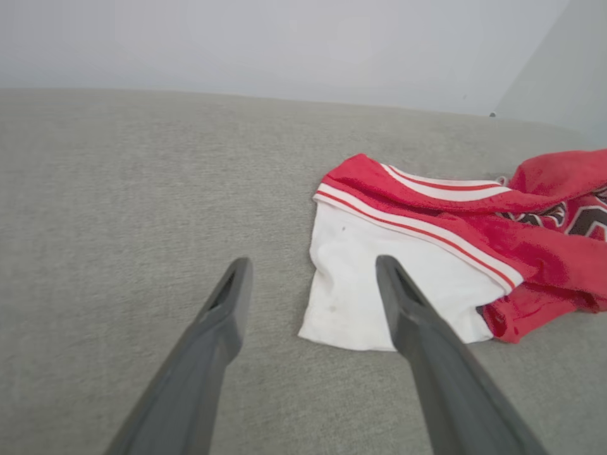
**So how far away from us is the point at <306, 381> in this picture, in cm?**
Approx. 17.3 centimeters

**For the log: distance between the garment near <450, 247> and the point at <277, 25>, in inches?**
Approx. 15.0 inches

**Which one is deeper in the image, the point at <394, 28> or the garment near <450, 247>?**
The point at <394, 28>

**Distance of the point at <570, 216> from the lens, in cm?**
Approx. 24.1 centimeters

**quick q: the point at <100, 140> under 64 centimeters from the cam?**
Yes

